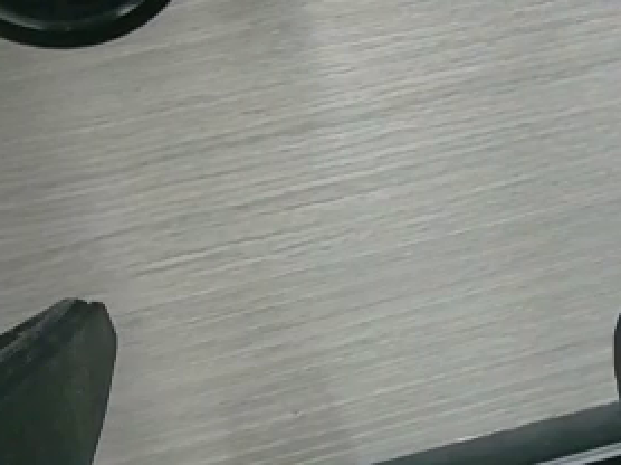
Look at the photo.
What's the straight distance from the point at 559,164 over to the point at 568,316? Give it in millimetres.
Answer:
Around 72 mm
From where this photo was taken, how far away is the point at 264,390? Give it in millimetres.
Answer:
Around 379 mm
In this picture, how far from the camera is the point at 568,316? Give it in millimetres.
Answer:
Around 384 mm
